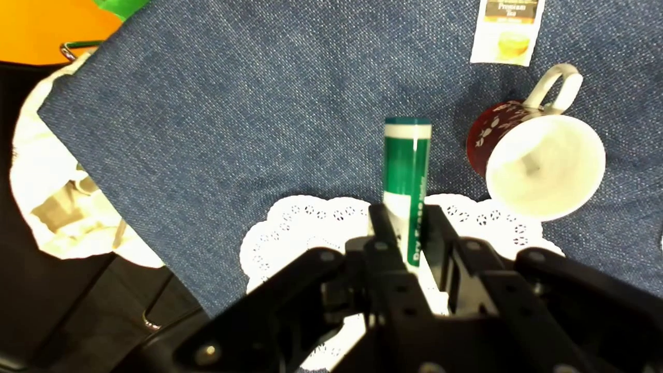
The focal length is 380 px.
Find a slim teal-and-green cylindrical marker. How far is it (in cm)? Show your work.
Location: (408, 130)
Endpoints: (383, 193), (425, 194)
Size in pixels = √((425 − 383)² + (194 − 193)²) = 42 px
True size ≈ 1.7 cm
Distance from the camera = focal length × true size / size in pixels = 380 × 1.7 / 42 = 15.4 cm
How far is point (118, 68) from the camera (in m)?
0.411
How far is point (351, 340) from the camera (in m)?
0.516
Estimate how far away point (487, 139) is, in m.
0.353
